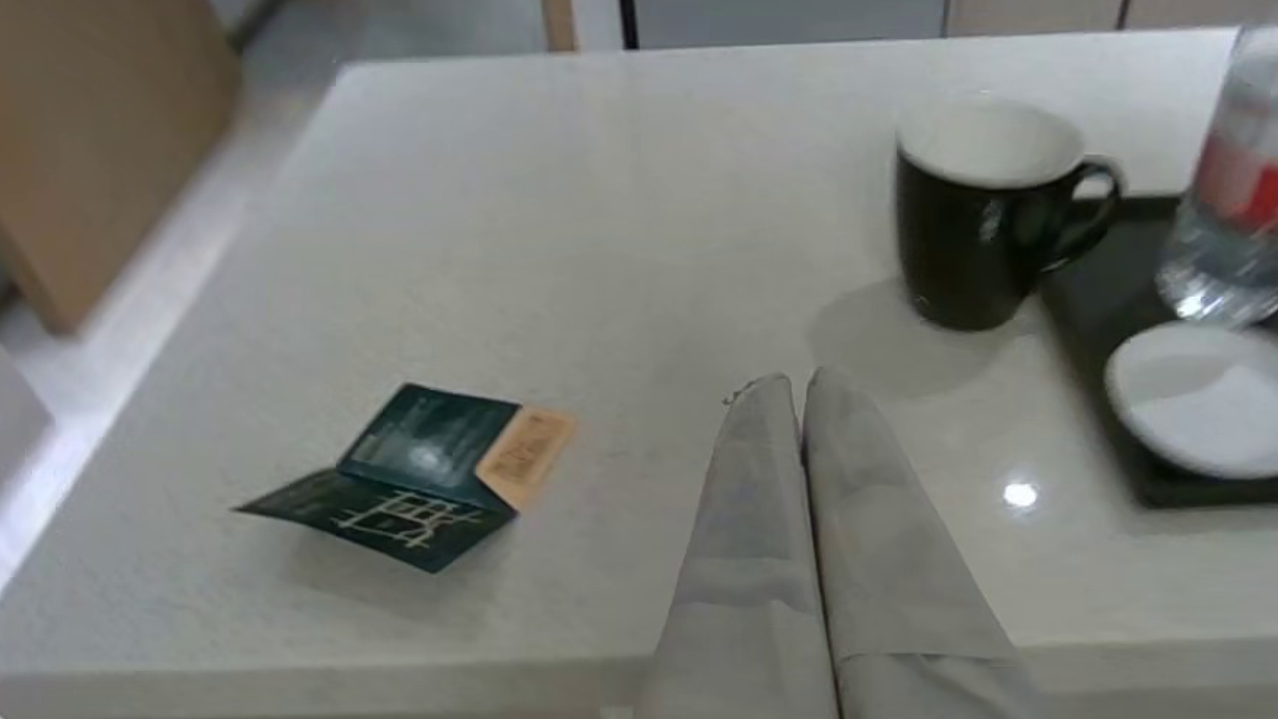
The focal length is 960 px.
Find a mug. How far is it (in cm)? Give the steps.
Position in the image: (998, 165)
Edges: (903, 265), (1068, 123)
Apparent size = sqrt((1068 - 903)^2 + (265 - 123)^2) = 218 px
True size: about 10.4 cm
Distance = focal length * true size / apparent size = 960 * 10.4 / 218 = 45.8 cm
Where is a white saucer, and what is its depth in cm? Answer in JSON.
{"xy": [1226, 395], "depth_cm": 45.8}
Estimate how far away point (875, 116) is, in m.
0.704
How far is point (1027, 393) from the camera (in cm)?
47.7
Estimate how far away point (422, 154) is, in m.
0.684
